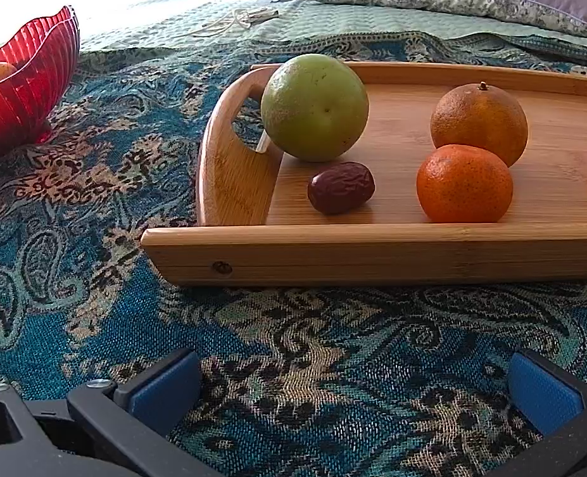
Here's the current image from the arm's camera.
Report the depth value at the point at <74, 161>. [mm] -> 307
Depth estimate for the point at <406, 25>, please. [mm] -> 702
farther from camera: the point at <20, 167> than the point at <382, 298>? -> yep
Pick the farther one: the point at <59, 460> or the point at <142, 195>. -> point at <142, 195>
